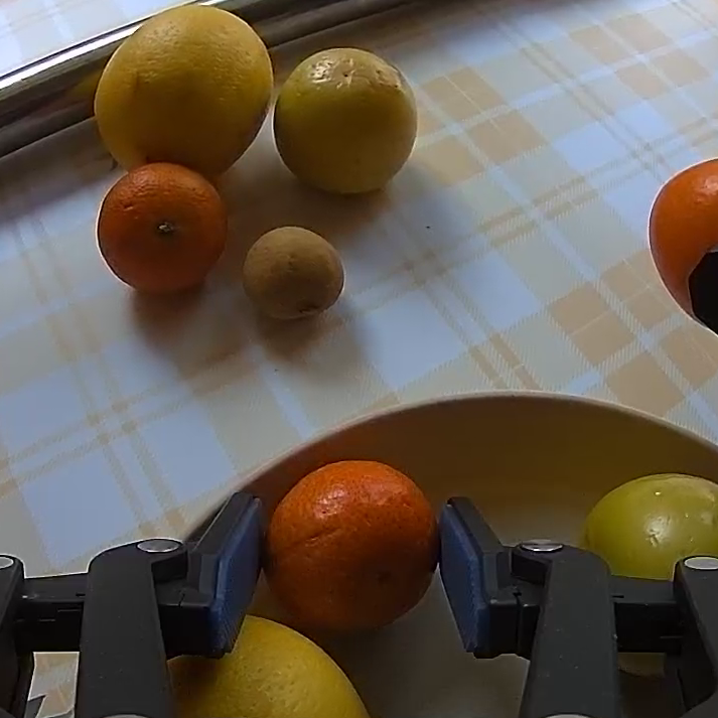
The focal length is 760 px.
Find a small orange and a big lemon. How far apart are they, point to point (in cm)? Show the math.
Small orange: at (161, 219), depth ~ 20.4 cm
Big lemon: at (184, 92), depth ~ 21.1 cm
Gap across the image ~ 4.0 cm
Depth gap = 21.1 - 20.4 = 0.7 cm
Distance = sqrt(gap across the image**2 + depth gap**2) = sqrt(4.0**2 + 0.7**2) = 4.1 cm
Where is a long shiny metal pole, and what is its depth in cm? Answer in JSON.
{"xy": [27, 106], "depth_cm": 23.9}
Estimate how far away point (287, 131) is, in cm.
22.7
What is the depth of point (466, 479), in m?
0.184
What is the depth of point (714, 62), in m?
0.301
